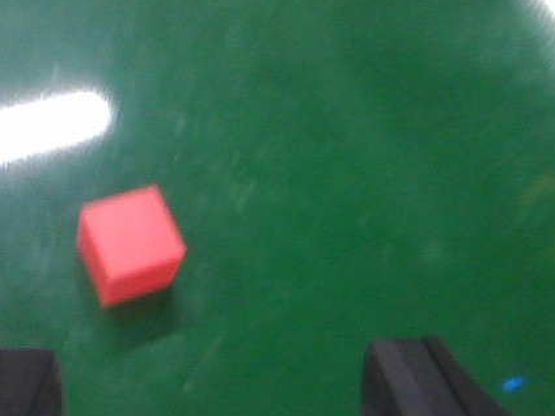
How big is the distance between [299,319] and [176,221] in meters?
0.077

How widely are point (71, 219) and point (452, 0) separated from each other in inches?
12.20

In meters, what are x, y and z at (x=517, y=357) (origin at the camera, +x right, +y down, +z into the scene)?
(0.121, 0.077, 0.343)

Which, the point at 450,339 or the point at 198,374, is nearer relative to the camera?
the point at 198,374

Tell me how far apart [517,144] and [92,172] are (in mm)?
261

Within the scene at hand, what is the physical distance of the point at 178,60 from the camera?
1.200 feet

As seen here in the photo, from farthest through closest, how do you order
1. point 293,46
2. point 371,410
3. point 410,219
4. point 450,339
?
point 293,46
point 410,219
point 450,339
point 371,410

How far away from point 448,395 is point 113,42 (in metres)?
0.308

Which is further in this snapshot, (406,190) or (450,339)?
(406,190)

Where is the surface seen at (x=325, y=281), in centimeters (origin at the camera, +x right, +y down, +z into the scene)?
(2.4, 3.7, 32.8)

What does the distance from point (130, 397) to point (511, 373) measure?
0.191m

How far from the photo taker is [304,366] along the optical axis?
0.304 m

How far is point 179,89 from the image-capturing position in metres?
0.356

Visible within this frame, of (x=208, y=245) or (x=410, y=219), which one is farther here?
(x=410, y=219)

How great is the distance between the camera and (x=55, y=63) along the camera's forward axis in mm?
339

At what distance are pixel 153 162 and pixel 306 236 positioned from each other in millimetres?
88

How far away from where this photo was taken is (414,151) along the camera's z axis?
0.389 metres

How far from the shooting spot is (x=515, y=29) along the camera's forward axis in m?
0.469

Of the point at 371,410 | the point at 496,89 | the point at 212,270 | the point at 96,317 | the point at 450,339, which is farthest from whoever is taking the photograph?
the point at 496,89

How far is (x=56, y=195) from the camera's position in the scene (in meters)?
0.305

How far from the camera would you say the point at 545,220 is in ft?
1.294

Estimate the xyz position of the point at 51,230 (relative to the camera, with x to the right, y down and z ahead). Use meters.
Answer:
(-0.106, 0.011, 0.296)

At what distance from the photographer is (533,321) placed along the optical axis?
35.7 cm
